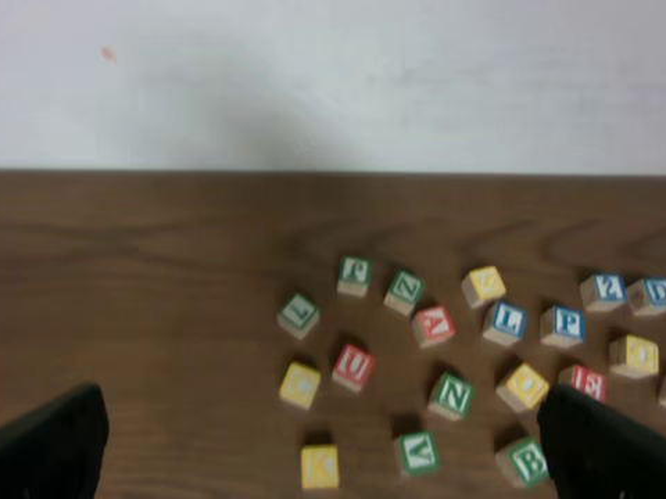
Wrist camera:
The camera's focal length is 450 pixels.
Give me the in-plane correction for aiming the gripper at the yellow cube seen at (321, 476). Report lengths in inches. A rough figure will do. Right 0 inches / down 10 inches
Robot, how far forward along the approach axis is the yellow cube seen at (321, 476) from your fingertips in inches? A rough figure will do. Approximately 7 inches
